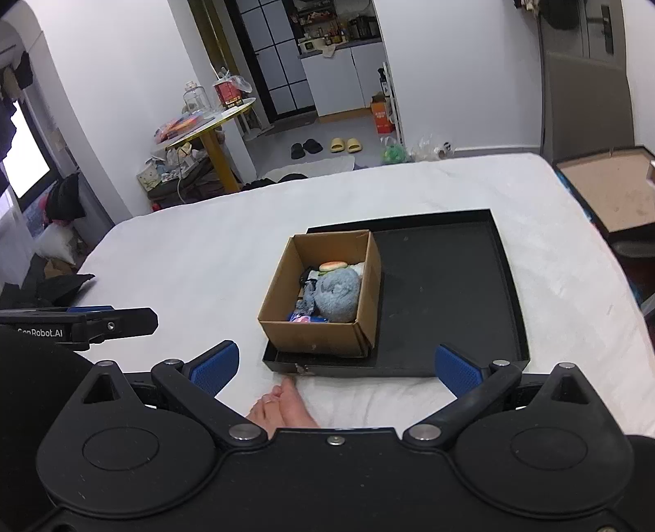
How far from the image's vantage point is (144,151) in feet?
5.200

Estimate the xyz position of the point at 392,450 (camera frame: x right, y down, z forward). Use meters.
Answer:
(0.014, 0.039, 0.055)

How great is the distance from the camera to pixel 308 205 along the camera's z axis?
2.700ft

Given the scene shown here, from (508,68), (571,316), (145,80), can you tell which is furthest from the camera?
(145,80)

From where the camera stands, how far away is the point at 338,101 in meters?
2.580

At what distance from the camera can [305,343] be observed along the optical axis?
17.39 inches

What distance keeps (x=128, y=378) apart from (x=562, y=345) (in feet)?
1.626

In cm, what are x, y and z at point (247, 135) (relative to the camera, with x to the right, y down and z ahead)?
(-88.9, -144.2, 309.9)

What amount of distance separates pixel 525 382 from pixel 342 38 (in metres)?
3.138

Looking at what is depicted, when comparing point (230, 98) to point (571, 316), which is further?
point (230, 98)

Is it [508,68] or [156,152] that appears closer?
[156,152]

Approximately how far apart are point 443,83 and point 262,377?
162.6 centimetres

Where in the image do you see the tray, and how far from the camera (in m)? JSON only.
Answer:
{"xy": [447, 287], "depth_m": 0.489}

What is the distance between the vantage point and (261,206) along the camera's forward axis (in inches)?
35.38

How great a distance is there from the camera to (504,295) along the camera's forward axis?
44.2cm

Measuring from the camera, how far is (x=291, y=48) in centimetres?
263.1

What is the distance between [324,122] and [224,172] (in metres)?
1.676

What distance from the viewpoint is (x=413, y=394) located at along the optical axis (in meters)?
0.386

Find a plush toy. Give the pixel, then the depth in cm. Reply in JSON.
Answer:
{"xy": [338, 297], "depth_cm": 45.7}
